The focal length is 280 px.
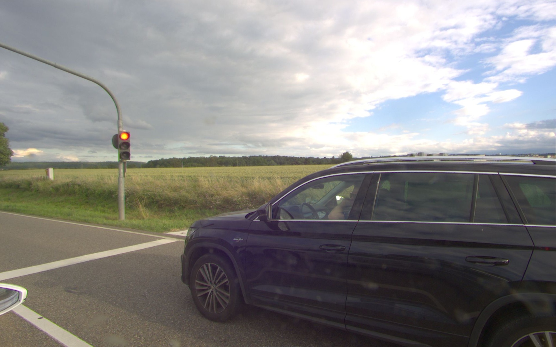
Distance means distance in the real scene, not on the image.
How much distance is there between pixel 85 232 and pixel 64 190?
16964mm

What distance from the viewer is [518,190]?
75.3 inches

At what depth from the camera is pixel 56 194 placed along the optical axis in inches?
869

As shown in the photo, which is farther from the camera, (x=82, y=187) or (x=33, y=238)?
(x=82, y=187)

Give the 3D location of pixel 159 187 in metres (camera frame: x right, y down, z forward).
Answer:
(-6.57, 0.47, 15.71)

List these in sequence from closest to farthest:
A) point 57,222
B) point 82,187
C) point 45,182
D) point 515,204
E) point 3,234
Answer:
point 515,204 → point 3,234 → point 57,222 → point 82,187 → point 45,182

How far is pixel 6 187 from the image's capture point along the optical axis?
2924cm

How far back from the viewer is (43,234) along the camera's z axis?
8.19 metres

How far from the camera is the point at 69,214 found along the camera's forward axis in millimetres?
13193

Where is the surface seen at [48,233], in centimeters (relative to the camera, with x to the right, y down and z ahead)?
(-666, 153, 825)

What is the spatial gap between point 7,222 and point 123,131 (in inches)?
205

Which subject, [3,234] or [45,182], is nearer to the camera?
[3,234]

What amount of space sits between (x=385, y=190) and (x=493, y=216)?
0.72 meters

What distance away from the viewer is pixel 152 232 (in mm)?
8417

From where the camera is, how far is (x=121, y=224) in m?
9.56

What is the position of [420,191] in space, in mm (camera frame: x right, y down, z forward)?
(1080, 92, 2162)

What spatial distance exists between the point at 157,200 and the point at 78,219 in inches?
167

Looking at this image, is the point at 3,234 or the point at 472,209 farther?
the point at 3,234

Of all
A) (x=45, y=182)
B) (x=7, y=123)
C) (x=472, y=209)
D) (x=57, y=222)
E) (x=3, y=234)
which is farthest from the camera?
(x=7, y=123)

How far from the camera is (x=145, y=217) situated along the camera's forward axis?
1228cm

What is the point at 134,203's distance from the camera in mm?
15939

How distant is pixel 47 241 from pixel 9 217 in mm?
7430

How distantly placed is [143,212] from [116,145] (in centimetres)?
291
